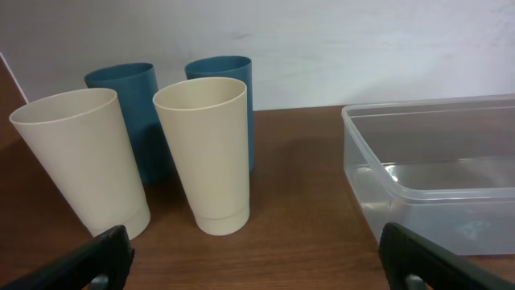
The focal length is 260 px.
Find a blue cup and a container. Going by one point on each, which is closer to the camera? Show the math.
Blue cup: at (133, 88), depth ≈ 33.2 cm
Container: at (430, 157), depth ≈ 39.2 cm
Comparison: 33.2 < 39.2
Closer to the camera: blue cup
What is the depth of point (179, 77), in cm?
59.3
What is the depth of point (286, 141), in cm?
49.0
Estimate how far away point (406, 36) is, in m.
0.54
